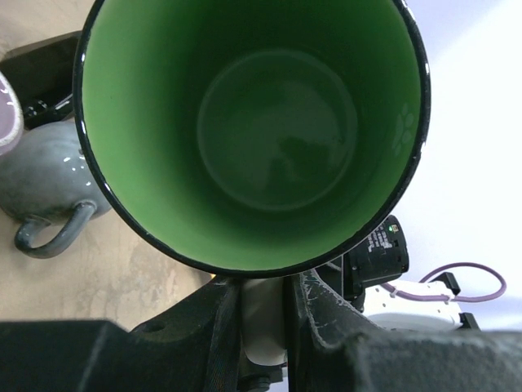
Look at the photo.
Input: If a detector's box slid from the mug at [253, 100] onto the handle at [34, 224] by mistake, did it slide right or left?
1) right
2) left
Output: 2)
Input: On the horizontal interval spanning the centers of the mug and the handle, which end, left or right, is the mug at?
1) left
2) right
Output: 2)
